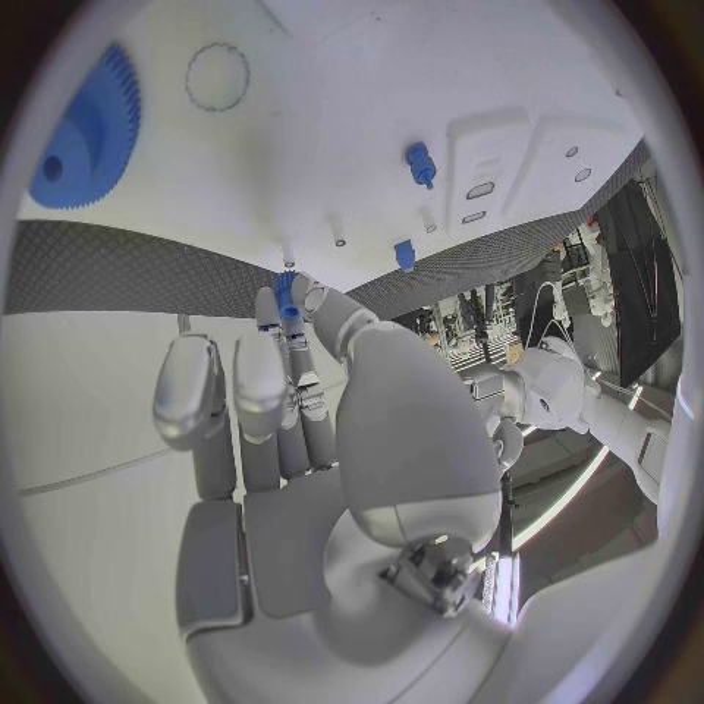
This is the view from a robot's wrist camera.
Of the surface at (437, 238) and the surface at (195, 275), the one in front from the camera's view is the surface at (195, 275).
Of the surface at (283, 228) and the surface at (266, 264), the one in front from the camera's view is the surface at (283, 228).
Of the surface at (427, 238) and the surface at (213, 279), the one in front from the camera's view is the surface at (213, 279).
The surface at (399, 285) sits 339 millimeters from the camera.
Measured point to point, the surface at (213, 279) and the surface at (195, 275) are 21 millimeters apart.
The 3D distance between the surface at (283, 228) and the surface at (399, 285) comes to 255 millimeters.
